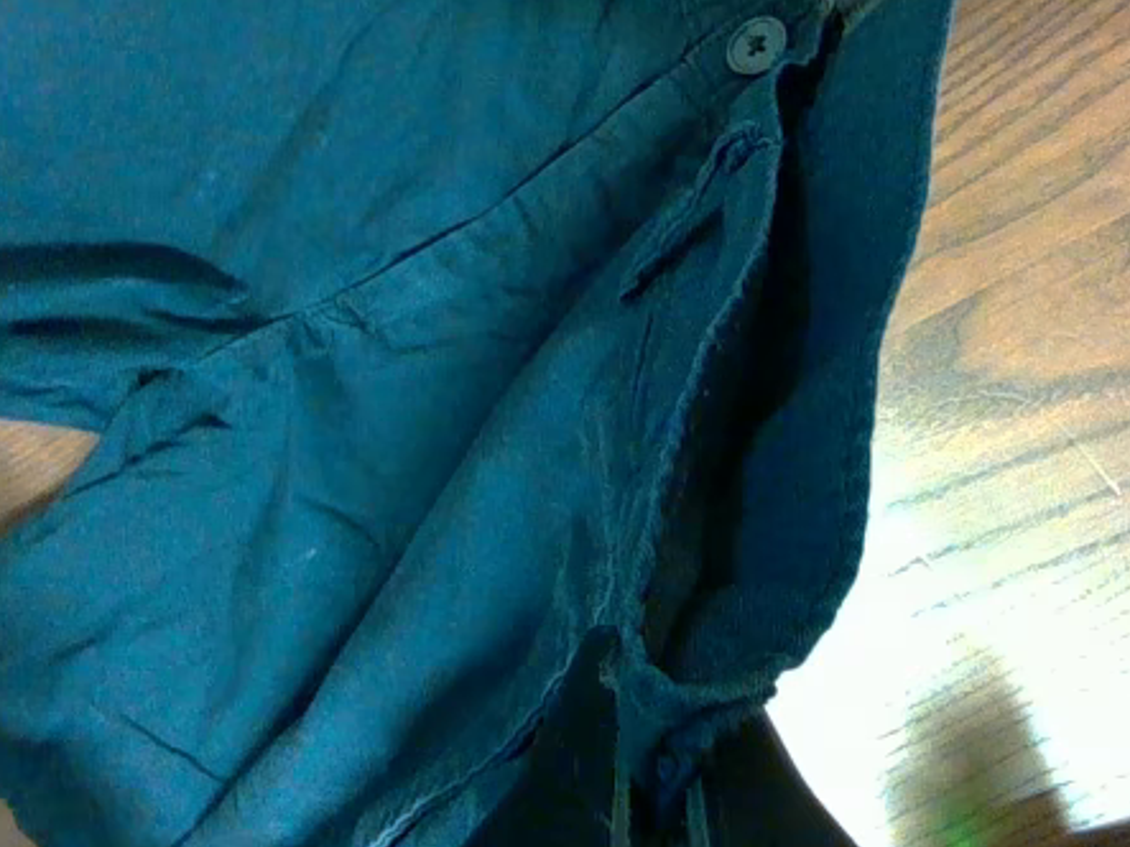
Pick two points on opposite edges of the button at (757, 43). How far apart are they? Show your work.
Real span: about 2.0 cm
Opposite edges: (732, 69), (779, 22)
Span in the image = sqrt((779 - 732)^2 + (69 - 22)^2) = 66 px
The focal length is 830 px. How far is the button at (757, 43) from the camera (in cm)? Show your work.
Depth = focal length * real span / span in the image = 830 * 2.0 / 66 = 25.2 cm
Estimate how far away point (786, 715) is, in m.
0.30
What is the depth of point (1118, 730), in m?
0.28
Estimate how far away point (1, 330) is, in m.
0.32
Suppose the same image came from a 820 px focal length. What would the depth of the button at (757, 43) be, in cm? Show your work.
Depth = focal length * real span / span in the image = 820 * 2.0 / 66 = 24.8 cm
